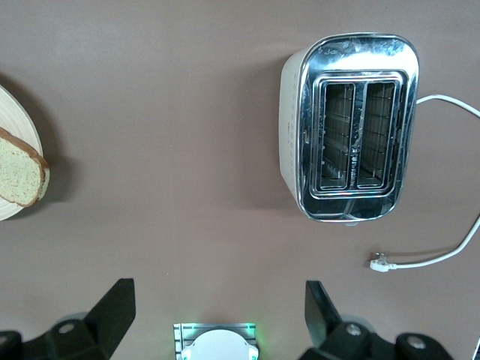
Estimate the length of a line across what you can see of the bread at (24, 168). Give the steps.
True span ≈ 11.5 cm
Edges: (24, 142), (24, 206)
Span in the image = 206 − 142 = 64 px
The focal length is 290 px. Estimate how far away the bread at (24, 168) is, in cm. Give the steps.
Distance from the camera = focal length × true span ÷ span in the image = 290 × 11.5 ÷ 64 = 52.1 cm
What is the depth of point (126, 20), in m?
0.487
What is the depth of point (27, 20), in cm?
48.3
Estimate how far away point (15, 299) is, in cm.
65.4
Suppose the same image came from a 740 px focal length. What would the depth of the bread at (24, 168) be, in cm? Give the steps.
Distance from the camera = focal length × true span ÷ span in the image = 740 × 11.5 ÷ 64 = 133.0 cm
